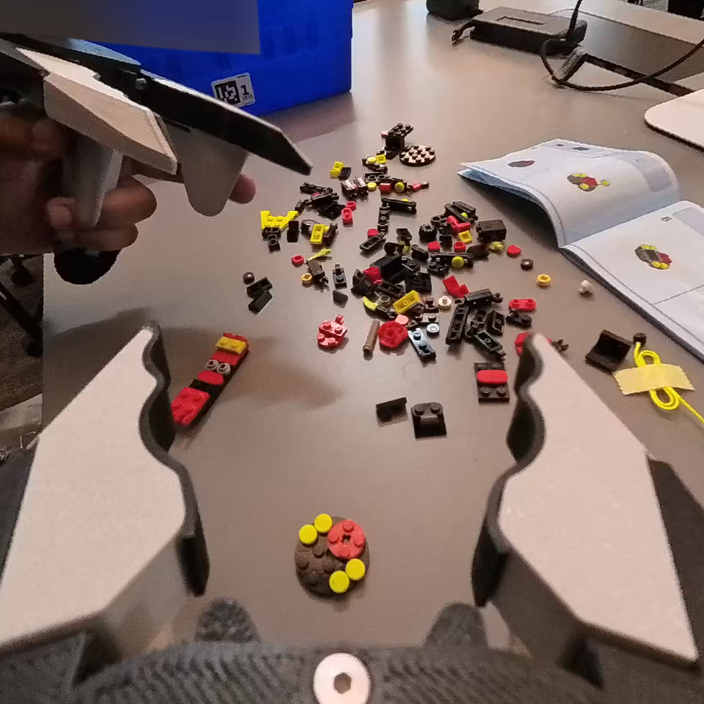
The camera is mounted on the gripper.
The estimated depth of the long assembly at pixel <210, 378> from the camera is 26.4 cm.
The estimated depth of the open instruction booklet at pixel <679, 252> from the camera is 30.1 cm.
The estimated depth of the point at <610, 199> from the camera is 32.5 cm.
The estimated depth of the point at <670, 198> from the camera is 33.6 cm.
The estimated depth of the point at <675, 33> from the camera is 55.6 cm.
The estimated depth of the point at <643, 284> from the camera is 28.6 cm.
